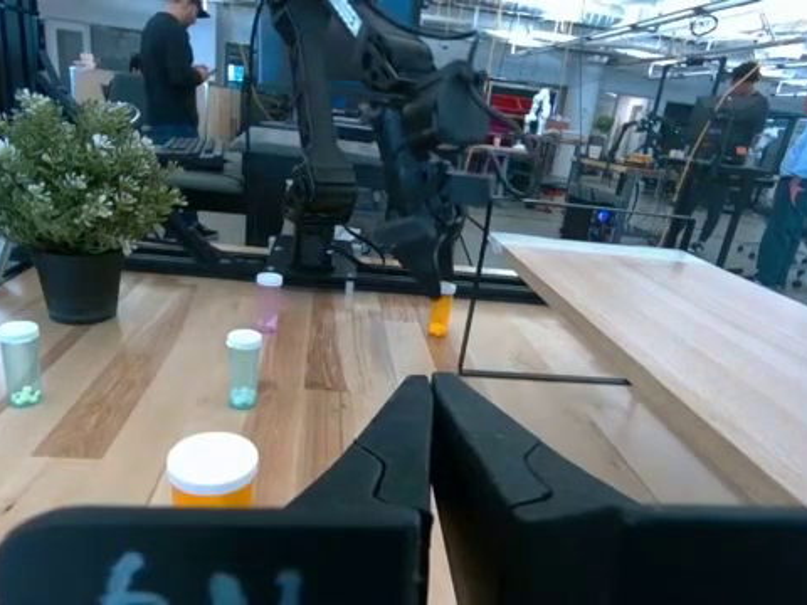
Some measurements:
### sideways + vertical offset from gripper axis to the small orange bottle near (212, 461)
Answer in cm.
left by 9.5 centimeters, down by 11.2 centimeters

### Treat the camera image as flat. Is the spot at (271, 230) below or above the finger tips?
above

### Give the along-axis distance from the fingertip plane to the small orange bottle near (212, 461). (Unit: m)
approx. 0.133 meters

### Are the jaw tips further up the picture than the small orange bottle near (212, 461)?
yes

